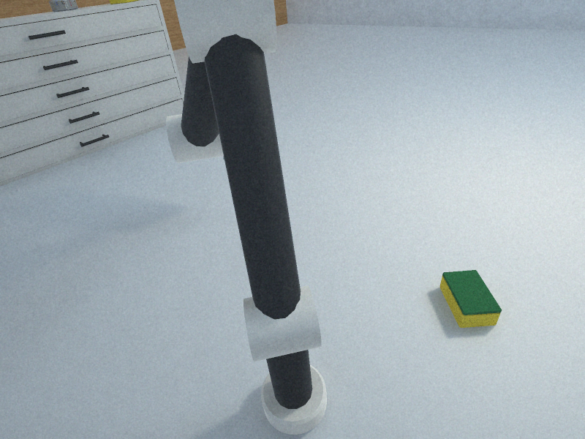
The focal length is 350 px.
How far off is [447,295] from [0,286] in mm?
967

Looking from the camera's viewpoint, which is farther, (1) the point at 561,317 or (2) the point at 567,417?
(1) the point at 561,317

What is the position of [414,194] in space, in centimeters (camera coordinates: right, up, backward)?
(33.1, 6.7, -94.4)

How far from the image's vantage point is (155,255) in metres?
0.833

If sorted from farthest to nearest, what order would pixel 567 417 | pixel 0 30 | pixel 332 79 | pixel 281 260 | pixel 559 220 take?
pixel 332 79
pixel 0 30
pixel 559 220
pixel 567 417
pixel 281 260

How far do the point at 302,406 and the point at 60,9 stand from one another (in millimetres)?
1484

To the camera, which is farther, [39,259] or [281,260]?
[39,259]

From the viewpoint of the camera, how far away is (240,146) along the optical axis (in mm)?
323

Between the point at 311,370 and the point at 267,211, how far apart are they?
0.303 meters

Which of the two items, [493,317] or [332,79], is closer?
[493,317]

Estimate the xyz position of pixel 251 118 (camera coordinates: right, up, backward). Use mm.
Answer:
(-37, 92, -316)

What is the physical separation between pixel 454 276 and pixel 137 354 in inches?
23.30

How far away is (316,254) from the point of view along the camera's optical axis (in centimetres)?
78.6

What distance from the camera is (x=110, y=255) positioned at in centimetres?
84.9

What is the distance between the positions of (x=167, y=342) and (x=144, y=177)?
0.712 m

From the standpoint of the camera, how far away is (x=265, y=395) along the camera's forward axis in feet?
1.641

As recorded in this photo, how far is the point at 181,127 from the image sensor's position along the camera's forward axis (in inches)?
19.86

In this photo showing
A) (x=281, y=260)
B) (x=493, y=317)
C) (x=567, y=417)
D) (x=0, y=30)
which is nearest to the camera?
(x=281, y=260)

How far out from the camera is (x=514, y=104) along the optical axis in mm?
1408

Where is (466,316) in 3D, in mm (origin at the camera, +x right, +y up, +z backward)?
(290, -162, -580)

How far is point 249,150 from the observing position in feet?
1.063

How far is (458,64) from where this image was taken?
1974mm

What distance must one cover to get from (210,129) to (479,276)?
0.533 metres
